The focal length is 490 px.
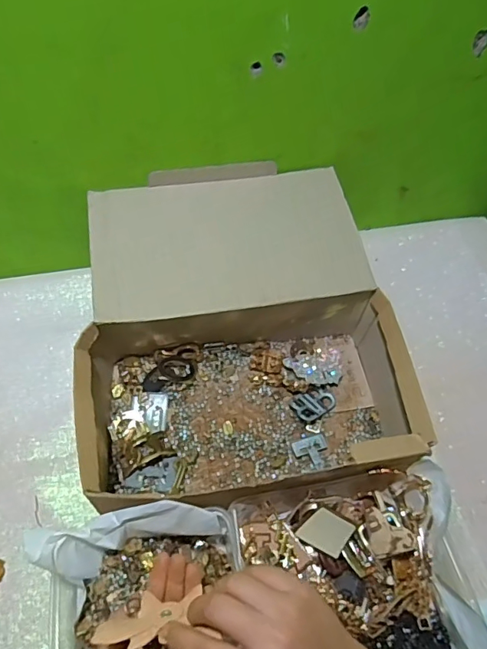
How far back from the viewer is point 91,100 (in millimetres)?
529

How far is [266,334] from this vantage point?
23.89 inches

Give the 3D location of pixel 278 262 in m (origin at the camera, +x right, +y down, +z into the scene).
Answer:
(0.041, -0.072, 0.573)

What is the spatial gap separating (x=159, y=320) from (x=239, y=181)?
218 mm

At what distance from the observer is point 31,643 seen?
44.2 cm

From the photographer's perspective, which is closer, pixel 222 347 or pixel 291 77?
pixel 291 77

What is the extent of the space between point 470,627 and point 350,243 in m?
0.40

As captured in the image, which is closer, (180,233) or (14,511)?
(14,511)

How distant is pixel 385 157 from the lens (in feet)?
2.20

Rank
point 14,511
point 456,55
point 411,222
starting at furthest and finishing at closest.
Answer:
point 411,222, point 456,55, point 14,511

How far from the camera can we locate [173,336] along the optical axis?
586mm

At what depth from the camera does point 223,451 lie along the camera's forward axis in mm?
548

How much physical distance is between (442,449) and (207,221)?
0.39m

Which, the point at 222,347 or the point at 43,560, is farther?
the point at 222,347

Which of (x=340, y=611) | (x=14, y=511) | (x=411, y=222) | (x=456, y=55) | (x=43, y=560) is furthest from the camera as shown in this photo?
(x=411, y=222)

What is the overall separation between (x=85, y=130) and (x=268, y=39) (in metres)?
0.22

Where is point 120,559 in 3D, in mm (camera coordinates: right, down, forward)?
(-114, 217, 444)

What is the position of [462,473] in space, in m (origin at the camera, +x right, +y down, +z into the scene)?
(0.248, 0.169, 0.551)

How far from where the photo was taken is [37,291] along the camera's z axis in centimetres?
66.4

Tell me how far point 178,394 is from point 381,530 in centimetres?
26.8

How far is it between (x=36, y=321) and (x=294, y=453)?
1.229 ft

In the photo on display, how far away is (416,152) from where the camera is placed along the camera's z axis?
0.67 m

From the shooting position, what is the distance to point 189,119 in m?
0.55
